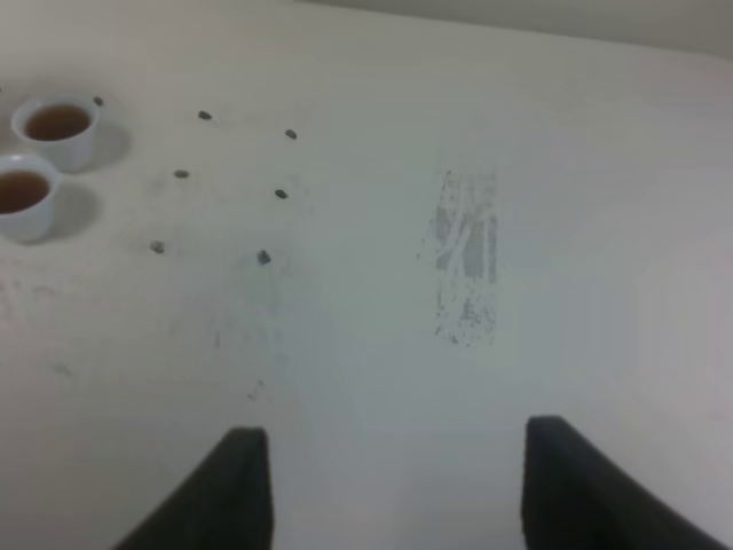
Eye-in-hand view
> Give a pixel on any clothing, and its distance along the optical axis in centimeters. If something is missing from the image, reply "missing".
missing
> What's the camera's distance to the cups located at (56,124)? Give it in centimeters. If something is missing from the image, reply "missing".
Roughly 50.7 cm
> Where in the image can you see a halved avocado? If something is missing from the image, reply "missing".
missing
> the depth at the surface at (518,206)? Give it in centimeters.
Roughly 53.4 cm
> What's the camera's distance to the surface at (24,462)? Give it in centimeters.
Roughly 37.0 cm
